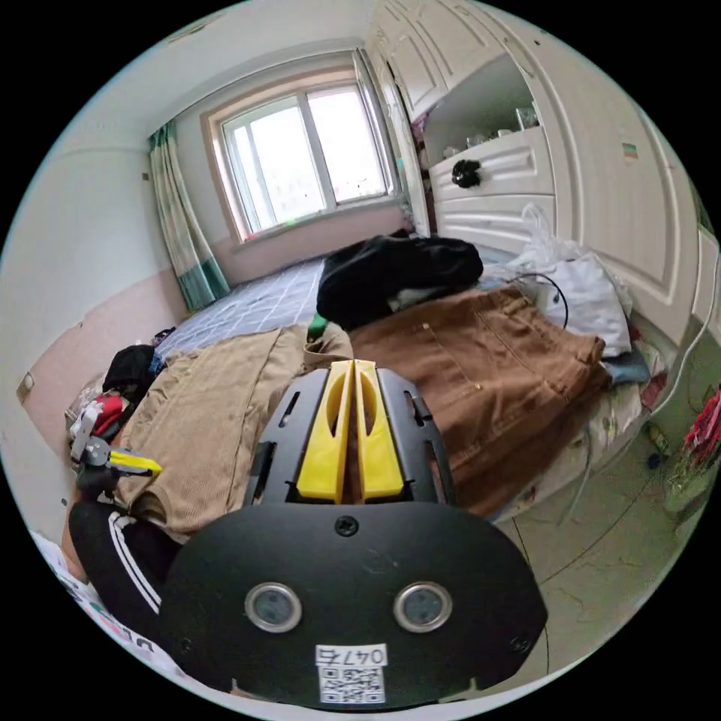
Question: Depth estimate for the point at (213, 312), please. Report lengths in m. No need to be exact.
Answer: 1.70 meters

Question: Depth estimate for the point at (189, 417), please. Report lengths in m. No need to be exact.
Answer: 0.55 meters

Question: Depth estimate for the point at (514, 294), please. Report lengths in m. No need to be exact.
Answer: 0.36 meters

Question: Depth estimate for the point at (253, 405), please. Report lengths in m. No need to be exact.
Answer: 0.54 meters

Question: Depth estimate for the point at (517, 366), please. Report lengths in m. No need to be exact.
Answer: 0.29 meters

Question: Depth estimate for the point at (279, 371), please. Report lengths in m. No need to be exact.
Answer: 0.64 meters

